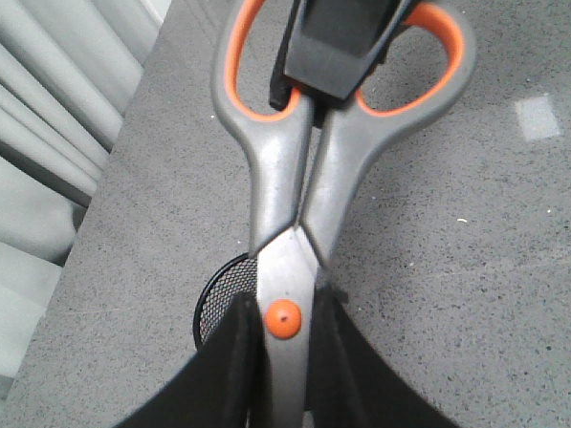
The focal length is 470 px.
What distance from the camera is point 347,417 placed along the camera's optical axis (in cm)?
6.9

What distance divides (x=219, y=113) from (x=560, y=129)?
384 mm

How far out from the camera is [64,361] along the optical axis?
1.565ft

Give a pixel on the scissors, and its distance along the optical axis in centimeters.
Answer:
(296, 188), 12.7 centimeters

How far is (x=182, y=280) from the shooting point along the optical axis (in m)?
0.482

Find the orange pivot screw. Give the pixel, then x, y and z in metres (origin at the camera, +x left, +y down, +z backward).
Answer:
[284, 318], at (0.000, 0.024, -0.111)

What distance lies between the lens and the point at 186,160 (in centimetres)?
59.4

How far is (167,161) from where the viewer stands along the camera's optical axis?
23.80 inches

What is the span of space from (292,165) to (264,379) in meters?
0.055

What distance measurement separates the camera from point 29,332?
514 mm

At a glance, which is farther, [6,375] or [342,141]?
[6,375]

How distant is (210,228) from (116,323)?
0.132m

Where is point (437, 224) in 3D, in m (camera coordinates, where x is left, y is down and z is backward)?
(-0.131, 0.009, -0.409)

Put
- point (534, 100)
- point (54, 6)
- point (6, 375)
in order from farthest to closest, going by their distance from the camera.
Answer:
point (54, 6) > point (6, 375) > point (534, 100)

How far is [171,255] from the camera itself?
50.8 centimetres

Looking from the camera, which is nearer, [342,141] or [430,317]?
[342,141]

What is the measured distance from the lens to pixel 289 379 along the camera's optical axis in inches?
4.46

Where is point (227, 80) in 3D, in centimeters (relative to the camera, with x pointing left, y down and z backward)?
(1.7, -3.9, -13.6)

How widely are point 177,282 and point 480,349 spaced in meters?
0.287
